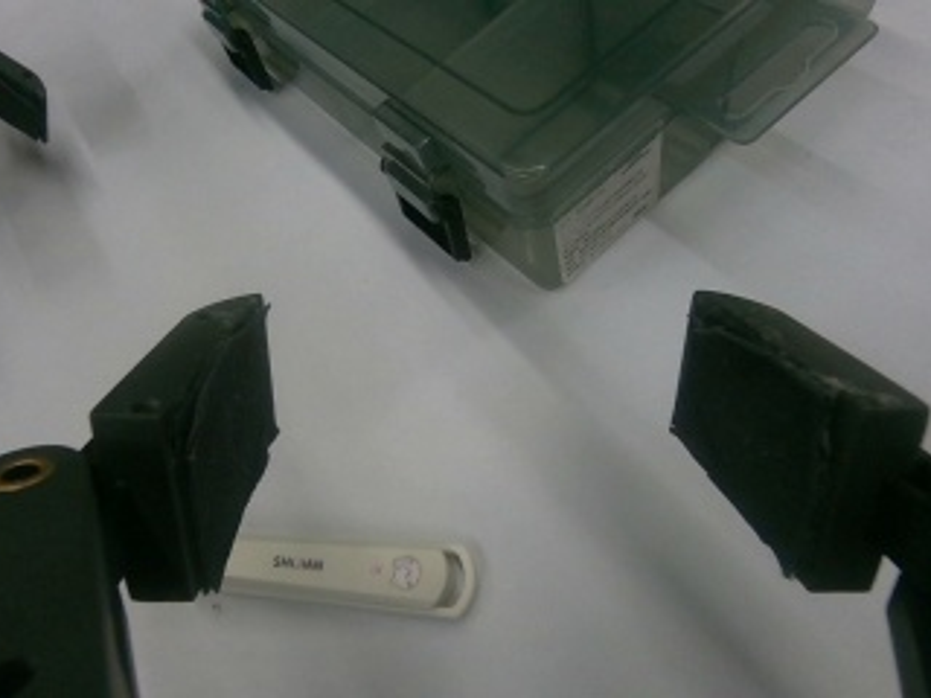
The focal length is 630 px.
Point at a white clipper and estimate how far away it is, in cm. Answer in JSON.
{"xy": [414, 580], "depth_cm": 13.4}
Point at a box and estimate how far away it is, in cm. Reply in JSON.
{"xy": [539, 109], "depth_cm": 13.7}
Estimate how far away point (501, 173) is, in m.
0.132
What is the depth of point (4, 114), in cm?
23.7
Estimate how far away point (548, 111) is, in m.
0.136
